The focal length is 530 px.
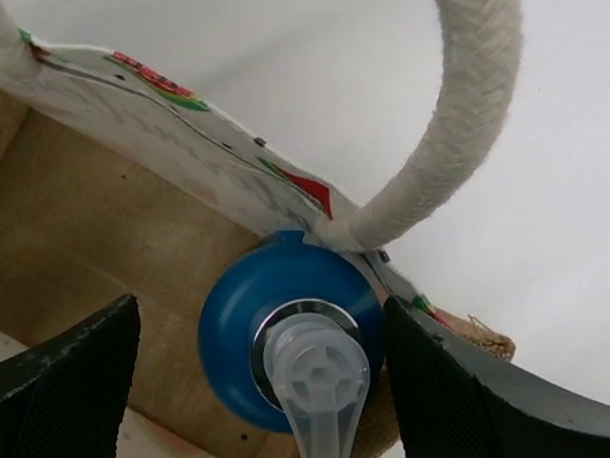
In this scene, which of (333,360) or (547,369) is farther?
(547,369)

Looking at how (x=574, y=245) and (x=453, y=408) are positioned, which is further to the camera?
(x=574, y=245)

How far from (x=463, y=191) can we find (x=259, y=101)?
0.129m

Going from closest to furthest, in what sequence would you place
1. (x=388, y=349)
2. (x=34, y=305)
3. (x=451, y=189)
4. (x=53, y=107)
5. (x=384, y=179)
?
1. (x=451, y=189)
2. (x=388, y=349)
3. (x=53, y=107)
4. (x=34, y=305)
5. (x=384, y=179)

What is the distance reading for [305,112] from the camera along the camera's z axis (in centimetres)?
29.9

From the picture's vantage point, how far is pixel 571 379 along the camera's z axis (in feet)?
1.039

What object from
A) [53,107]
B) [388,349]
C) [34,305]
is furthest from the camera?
[34,305]

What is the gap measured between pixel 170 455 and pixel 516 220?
0.231 m

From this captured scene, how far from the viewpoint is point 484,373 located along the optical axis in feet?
0.303

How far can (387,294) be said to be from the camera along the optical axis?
15.4 centimetres

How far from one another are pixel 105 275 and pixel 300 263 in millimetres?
161

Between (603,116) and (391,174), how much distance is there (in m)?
0.140

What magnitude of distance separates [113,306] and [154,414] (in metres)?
0.168

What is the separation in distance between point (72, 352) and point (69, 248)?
192 mm

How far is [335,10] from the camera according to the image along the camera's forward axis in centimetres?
30.6

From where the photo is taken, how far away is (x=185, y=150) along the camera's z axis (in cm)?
21.0

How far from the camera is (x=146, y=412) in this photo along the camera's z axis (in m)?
0.274

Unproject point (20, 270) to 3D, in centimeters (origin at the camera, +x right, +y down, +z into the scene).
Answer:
(-14.8, 2.1, 26.5)

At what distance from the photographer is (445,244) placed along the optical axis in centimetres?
30.8

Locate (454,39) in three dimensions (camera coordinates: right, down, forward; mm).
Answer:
(19, -24, 69)

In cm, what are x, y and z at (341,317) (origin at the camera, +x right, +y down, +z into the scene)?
(0.9, 2.1, 12.7)

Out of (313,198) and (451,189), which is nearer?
(451,189)

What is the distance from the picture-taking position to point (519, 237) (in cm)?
31.6
